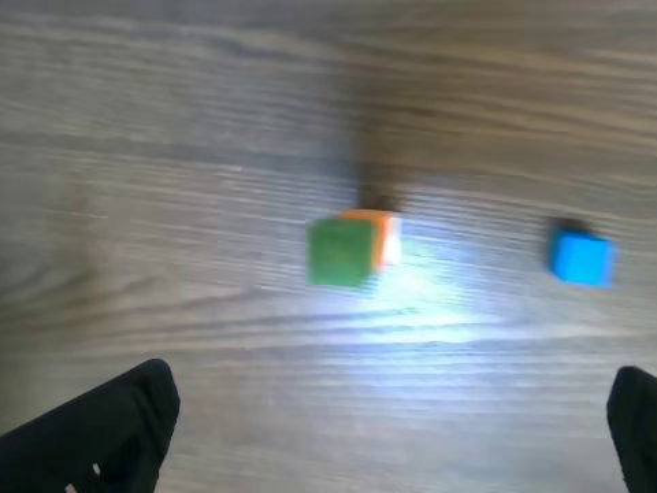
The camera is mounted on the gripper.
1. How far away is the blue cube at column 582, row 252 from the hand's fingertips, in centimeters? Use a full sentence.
The distance separating the blue cube at column 582, row 252 from the fingertips is 18 centimeters.
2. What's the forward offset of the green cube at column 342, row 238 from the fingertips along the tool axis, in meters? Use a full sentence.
For the fingertips to be even with the green cube at column 342, row 238, the arm must advance 0.09 meters.
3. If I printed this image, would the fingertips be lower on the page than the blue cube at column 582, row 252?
Yes.
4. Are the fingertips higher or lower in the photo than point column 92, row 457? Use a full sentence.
The fingertips are higher in the photo.
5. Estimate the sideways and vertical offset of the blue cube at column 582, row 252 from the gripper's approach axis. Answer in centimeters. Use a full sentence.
The sideways and vertical offset from the gripper's axis to the blue cube at column 582, row 252 is 10 centimeters right and 4 centimeters down.
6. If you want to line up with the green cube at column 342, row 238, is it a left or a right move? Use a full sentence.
Relative to the end effector, the green cube at column 342, row 238 falls on the left.
